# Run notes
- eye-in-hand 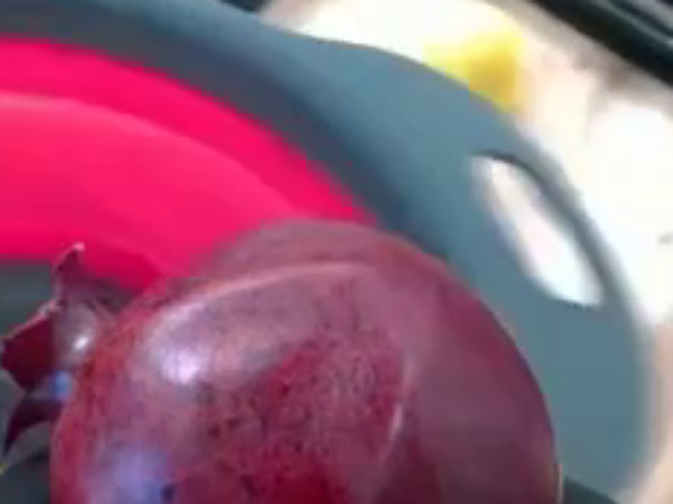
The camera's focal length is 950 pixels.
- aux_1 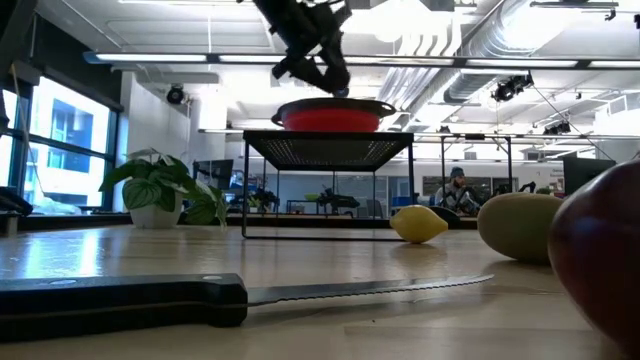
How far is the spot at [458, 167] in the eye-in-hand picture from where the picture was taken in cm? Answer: Around 18.0 cm.
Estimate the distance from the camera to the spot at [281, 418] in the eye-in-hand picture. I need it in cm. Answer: Around 6.9 cm.
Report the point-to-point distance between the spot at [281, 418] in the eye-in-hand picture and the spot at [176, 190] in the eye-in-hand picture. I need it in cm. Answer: Around 14.0 cm.
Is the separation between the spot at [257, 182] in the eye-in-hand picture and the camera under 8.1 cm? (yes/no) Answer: No.
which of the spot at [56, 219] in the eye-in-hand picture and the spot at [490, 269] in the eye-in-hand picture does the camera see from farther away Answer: The spot at [56, 219] in the eye-in-hand picture.
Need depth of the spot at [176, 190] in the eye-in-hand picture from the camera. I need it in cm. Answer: Around 20.3 cm.
